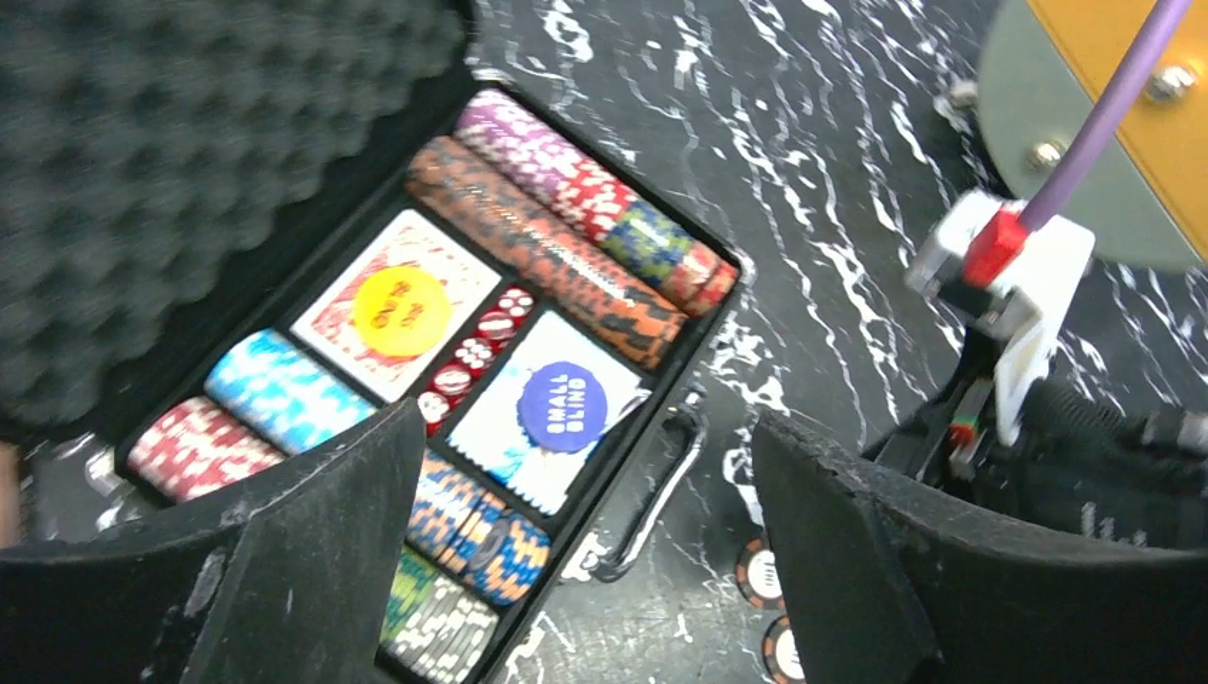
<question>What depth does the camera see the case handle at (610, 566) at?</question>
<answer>roughly 32.9 centimeters</answer>
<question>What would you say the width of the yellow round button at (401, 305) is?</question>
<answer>roughly 4.8 centimeters</answer>
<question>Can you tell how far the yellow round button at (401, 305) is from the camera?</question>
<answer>roughly 31.7 centimeters</answer>
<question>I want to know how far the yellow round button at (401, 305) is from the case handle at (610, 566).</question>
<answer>roughly 17.6 centimeters</answer>
